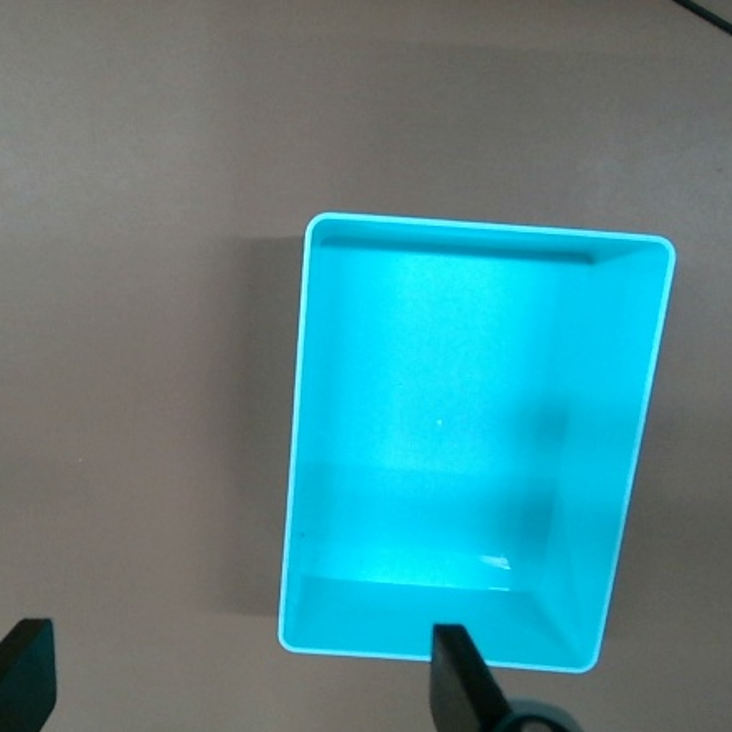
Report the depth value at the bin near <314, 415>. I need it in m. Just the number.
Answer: 0.54
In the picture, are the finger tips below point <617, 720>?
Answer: no
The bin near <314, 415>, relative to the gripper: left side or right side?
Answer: right
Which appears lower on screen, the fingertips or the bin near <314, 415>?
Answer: the fingertips
